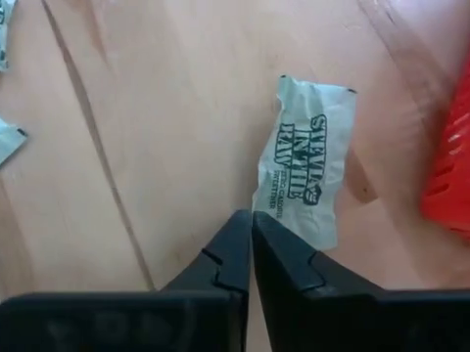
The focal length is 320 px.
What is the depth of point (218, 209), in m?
0.109
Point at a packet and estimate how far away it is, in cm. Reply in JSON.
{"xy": [303, 157], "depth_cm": 10.7}
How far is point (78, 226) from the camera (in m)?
0.105
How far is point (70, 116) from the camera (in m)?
0.112
